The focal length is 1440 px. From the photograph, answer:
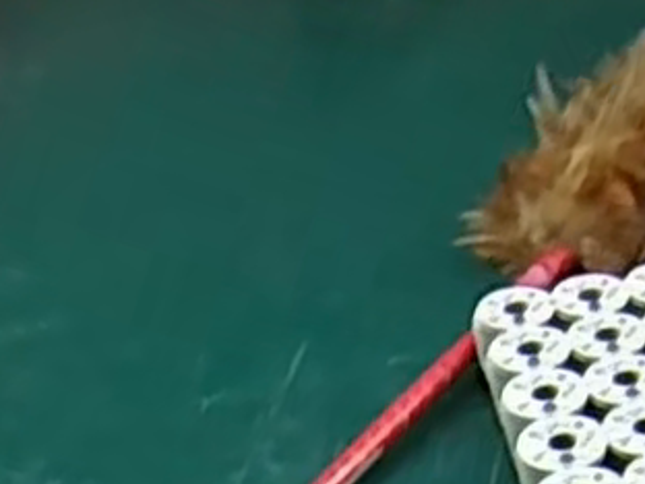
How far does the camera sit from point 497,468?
1.783ft

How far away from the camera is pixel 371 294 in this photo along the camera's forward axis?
67.5 cm

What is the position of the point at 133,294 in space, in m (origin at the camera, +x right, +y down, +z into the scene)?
(-0.090, 0.026, 0.711)

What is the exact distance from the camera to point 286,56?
97.5 cm

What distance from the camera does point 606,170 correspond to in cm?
62.9

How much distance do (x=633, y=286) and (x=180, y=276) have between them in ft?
0.794

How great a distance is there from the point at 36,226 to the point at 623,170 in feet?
1.057

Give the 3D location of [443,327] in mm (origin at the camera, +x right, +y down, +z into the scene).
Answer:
(54, 38, 635)

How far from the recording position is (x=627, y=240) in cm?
62.7

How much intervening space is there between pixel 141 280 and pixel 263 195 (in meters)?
0.104

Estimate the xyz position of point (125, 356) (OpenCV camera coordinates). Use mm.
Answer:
(-88, 52, 663)

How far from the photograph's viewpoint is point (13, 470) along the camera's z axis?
600 millimetres

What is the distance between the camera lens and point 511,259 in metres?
0.663

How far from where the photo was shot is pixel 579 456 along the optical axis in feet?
1.593

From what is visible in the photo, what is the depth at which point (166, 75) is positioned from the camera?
37.90 inches
